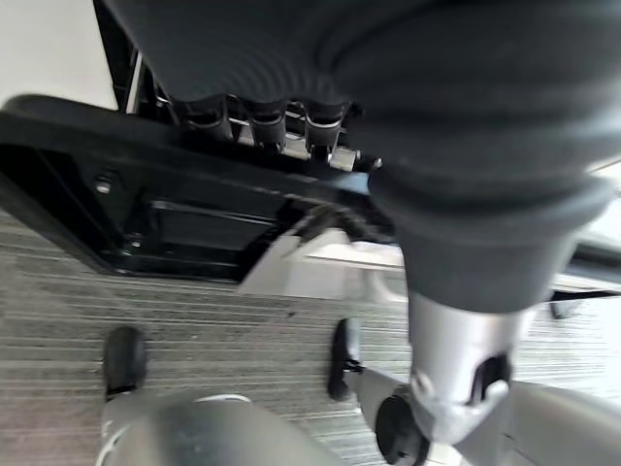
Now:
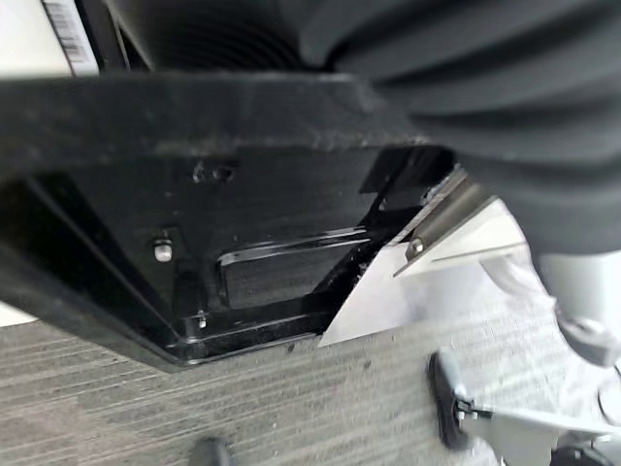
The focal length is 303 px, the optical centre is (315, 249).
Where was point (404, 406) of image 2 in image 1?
[309, 355]
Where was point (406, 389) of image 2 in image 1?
[315, 343]
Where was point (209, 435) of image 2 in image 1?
[132, 327]
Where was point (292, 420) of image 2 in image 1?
[210, 338]
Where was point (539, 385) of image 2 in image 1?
hidden
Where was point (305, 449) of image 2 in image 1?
[213, 363]
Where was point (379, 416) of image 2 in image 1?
[285, 357]
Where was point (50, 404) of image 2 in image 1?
out of view
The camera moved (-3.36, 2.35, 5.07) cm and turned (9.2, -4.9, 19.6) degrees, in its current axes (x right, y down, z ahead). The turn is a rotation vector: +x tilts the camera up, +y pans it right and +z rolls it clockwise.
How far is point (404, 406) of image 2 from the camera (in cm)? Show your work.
Match in image 1: (309, 355)
Lens distortion: small
Without the rotation = (309, 355) rotated by (-9.2, 4.9, -19.6) degrees = (383, 404)
Disparity in x = 383 - 404 = -21 px
Pixels from centre = 383 - 315 = 68 px
Depth = (focal length * move right - pixels from centre * move ahead) / disparity = (303 * (-3.36) - 68 * 5.07) / (-21) = (-1018.08 - 344.76) / (-21) = -1362.84 / (-21) = 64.9 cm
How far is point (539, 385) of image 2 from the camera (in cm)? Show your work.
Match in image 1: hidden, so can't triangulate
Estimated depth: about 74.8 cm
